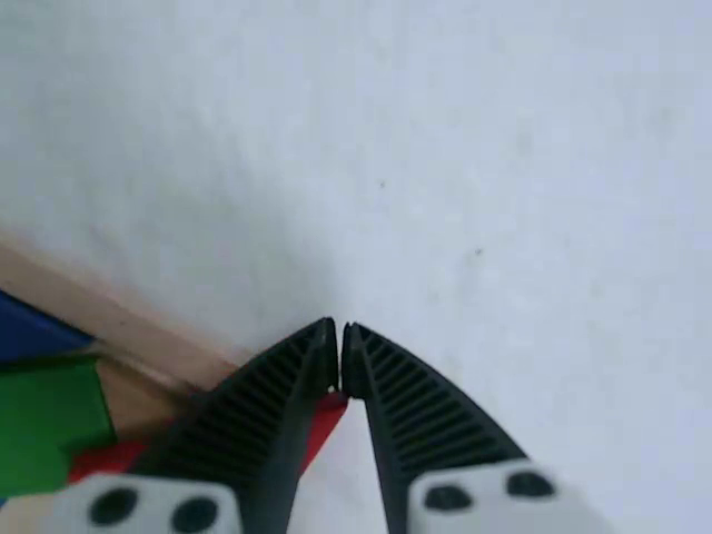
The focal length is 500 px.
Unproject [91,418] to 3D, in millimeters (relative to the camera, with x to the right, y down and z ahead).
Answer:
(-67, 41, 131)

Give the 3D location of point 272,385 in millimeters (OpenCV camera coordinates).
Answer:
(-16, 26, 102)

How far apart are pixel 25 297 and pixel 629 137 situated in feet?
0.498

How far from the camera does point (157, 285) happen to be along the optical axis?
0.417 feet

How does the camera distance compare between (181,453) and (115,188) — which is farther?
(115,188)

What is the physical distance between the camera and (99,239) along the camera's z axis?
0.123m

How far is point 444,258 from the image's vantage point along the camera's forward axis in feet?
0.424

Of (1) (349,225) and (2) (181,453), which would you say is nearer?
(2) (181,453)

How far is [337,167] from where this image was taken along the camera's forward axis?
122 millimetres

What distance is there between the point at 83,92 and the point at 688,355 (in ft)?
0.557

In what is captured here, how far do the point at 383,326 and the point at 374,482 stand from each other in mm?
49

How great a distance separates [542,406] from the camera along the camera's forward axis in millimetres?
143

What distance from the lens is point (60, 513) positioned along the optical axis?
0.233ft

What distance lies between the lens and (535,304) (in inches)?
5.27

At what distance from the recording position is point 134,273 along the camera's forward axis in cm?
12.6

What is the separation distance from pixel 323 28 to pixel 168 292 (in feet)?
0.240

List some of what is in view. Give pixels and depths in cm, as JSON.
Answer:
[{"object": "tray", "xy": [121, 324], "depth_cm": 12.8}]
